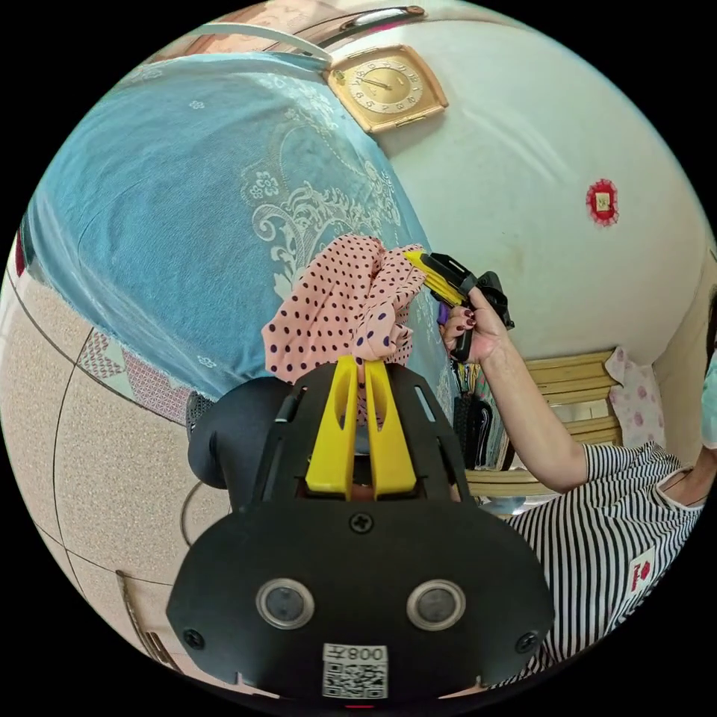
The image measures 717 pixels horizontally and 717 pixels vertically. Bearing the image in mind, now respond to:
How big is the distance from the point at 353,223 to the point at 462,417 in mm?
1131

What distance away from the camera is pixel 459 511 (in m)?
0.05

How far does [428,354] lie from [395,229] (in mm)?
464

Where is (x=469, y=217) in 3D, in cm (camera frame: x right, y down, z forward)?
(56.4, -75.9, 84.4)

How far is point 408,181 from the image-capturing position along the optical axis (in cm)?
75.7

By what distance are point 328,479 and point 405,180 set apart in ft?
3.84

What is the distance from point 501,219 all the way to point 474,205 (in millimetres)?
168

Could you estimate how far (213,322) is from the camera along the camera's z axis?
16.0cm

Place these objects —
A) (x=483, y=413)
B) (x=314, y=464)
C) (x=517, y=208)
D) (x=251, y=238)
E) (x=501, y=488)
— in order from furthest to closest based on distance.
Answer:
(x=501, y=488) > (x=483, y=413) > (x=517, y=208) > (x=251, y=238) > (x=314, y=464)

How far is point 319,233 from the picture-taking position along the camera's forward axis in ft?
0.94

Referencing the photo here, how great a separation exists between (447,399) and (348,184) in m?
0.97

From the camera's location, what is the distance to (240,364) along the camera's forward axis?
20.0 cm

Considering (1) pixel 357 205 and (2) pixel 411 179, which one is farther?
(2) pixel 411 179

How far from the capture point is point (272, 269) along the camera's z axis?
0.21 metres

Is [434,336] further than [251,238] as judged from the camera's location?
Yes

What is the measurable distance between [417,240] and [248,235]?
0.83 metres

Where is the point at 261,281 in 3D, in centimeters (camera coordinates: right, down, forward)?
(-10.4, -8.5, 19.5)

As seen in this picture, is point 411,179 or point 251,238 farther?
point 411,179

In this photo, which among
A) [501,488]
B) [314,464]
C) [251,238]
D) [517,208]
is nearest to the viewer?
[314,464]

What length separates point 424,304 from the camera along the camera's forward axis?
0.79 m

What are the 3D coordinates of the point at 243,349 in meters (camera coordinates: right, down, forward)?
(-0.117, -0.014, 0.189)

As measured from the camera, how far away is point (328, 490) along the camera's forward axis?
6.1 cm

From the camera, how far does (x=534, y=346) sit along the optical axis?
1.57 meters
